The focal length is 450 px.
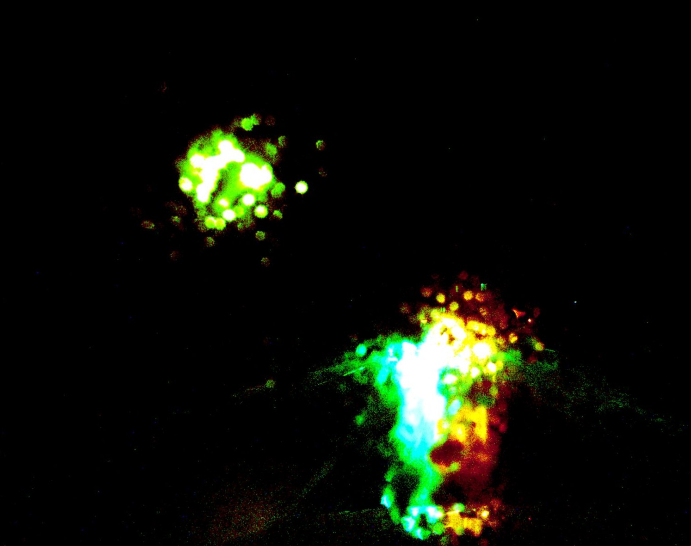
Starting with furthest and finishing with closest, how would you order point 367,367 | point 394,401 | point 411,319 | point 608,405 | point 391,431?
point 411,319, point 367,367, point 394,401, point 608,405, point 391,431

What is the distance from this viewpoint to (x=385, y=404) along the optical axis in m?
9.65

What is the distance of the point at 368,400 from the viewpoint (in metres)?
10.4

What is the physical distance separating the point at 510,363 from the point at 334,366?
9.36 meters

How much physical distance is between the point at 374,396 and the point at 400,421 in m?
3.53

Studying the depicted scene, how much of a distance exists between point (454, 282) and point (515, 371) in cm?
5765

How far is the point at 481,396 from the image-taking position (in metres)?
10.2

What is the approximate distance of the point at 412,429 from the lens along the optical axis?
6.94 m

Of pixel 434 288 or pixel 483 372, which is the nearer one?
pixel 483 372

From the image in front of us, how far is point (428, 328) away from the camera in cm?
6038

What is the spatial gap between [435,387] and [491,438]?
260 inches

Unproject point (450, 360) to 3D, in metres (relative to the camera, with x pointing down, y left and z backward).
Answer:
(2.49, -3.00, -12.79)

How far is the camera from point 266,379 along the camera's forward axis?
1685 cm

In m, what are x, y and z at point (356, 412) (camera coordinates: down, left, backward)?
(2.73, -0.17, -8.90)

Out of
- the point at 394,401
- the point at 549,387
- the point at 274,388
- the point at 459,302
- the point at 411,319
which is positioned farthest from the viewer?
the point at 459,302

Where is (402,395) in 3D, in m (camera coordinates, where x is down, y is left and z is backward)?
(2.99, -1.33, -10.92)

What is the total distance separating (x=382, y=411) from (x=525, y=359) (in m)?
12.7

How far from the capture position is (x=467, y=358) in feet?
41.7

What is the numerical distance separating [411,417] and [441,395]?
5.20m

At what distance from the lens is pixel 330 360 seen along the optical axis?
942 inches

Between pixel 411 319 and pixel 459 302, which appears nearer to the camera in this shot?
pixel 411 319

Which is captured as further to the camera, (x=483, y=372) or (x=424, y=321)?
(x=424, y=321)

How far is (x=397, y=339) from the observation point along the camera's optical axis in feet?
241
